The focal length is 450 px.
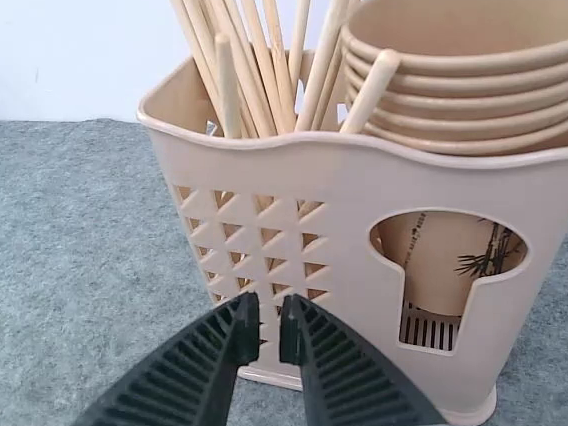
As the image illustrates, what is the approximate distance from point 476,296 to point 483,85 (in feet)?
0.280

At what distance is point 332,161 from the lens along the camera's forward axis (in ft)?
0.453

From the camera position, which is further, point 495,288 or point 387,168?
point 495,288

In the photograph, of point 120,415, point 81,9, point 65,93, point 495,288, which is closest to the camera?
point 120,415

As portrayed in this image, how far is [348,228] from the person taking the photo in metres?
0.158

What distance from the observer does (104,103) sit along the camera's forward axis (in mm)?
504

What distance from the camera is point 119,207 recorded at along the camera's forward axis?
38.6cm

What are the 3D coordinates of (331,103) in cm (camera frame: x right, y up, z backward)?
(2.0, 4.7, -19.3)

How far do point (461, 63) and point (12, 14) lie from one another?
0.496 m

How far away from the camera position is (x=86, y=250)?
1.143ft

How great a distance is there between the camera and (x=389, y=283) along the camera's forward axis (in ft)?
0.566

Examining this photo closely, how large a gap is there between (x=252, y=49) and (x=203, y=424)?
15.9cm

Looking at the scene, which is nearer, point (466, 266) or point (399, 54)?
point (399, 54)

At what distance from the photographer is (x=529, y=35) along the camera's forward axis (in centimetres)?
15.1

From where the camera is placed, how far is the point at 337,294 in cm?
18.7

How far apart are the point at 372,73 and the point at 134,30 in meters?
0.389

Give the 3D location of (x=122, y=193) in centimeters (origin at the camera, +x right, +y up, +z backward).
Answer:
(-14.2, 1.7, -40.1)

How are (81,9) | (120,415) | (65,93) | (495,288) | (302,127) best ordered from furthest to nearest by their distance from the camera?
(65,93), (81,9), (302,127), (495,288), (120,415)

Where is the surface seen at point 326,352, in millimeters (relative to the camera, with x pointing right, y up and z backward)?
(10, -32, -102)

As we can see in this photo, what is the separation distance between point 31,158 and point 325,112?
38.4 cm

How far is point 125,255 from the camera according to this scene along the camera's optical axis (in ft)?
1.112

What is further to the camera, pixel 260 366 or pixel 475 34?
pixel 260 366

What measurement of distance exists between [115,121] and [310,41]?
0.784 feet
